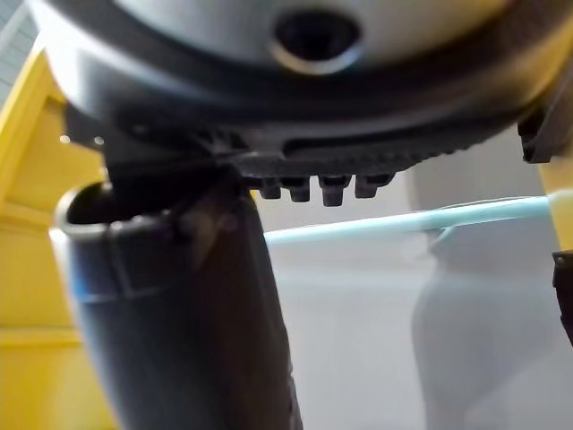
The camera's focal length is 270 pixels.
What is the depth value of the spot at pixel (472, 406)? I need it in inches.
About 5.8 inches from the camera.
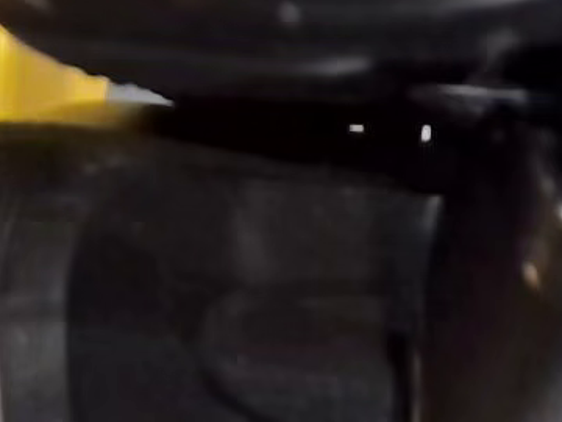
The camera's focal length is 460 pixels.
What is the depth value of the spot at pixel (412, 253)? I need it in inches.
About 3.3 inches from the camera.
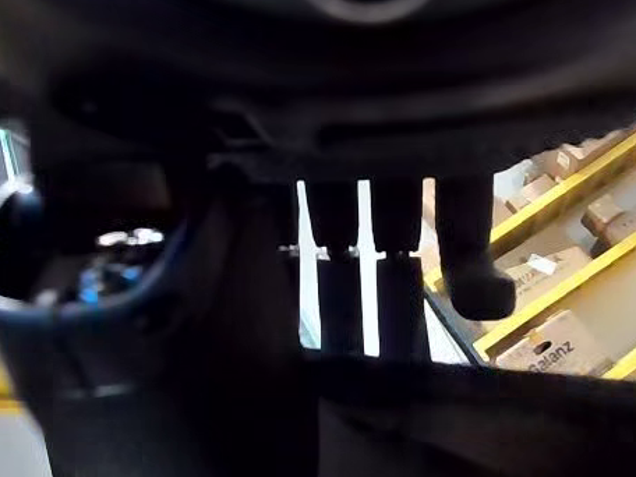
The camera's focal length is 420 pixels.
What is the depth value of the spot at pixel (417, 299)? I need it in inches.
About 5.0 inches from the camera.
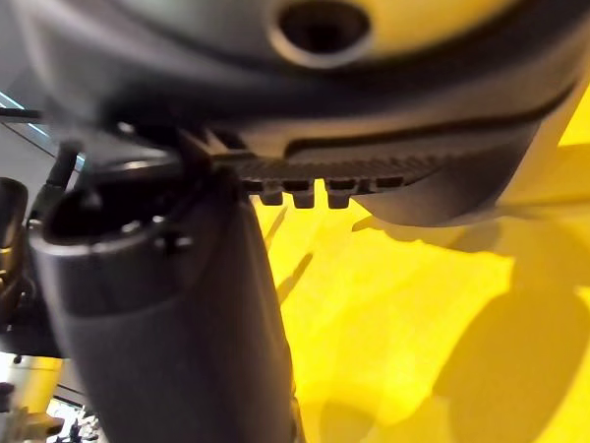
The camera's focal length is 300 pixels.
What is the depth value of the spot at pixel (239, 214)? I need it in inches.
About 2.5 inches from the camera.
